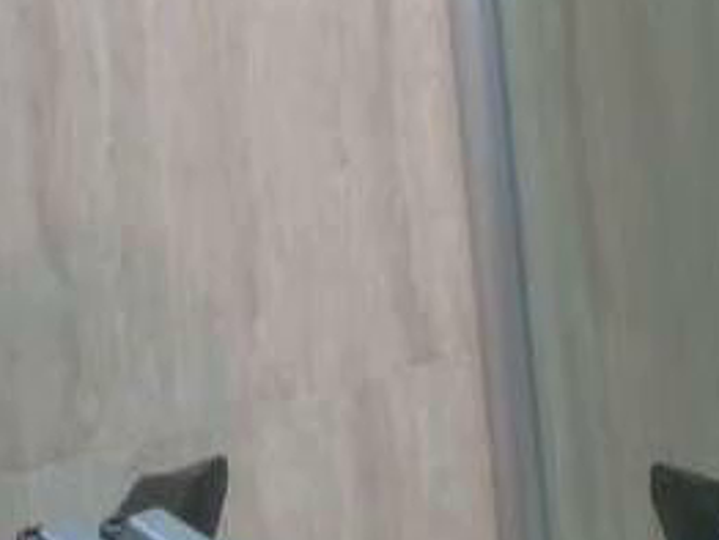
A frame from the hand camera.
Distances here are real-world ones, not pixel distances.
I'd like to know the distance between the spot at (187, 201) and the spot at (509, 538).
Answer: 40.2 cm
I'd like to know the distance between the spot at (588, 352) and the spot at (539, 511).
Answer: 13.9 cm
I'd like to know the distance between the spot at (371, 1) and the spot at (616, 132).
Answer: 25.2 cm
